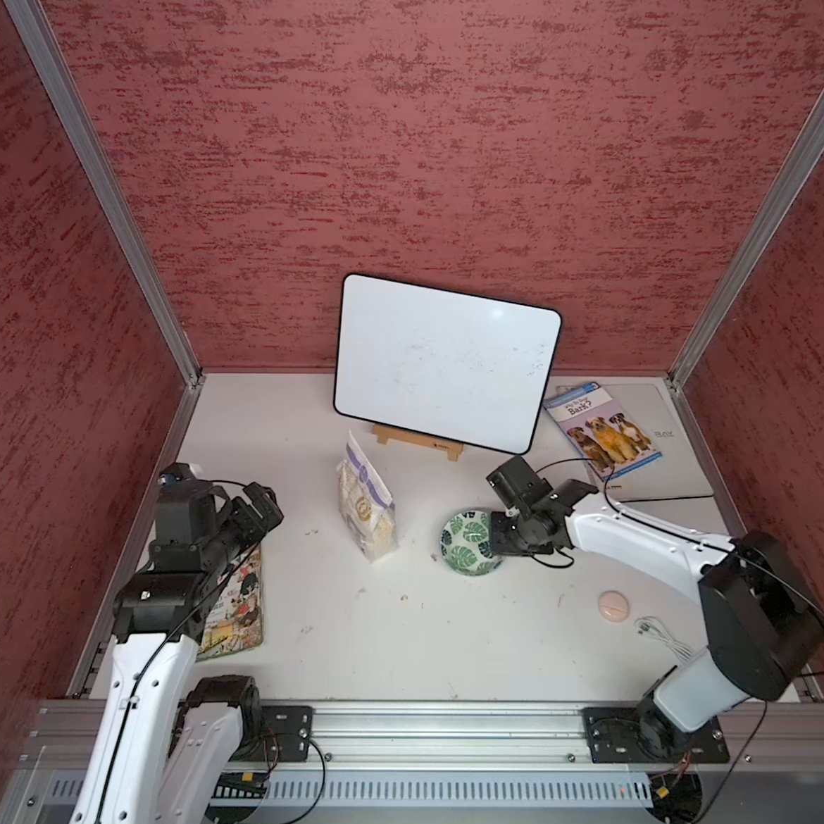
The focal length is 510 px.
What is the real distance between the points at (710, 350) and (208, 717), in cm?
119.9
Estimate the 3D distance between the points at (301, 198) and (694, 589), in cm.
86.2
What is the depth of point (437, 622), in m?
0.863
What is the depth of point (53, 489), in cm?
79.0
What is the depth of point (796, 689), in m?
0.804
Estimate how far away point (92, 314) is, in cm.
89.2
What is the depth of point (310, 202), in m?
0.940
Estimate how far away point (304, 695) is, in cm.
79.0
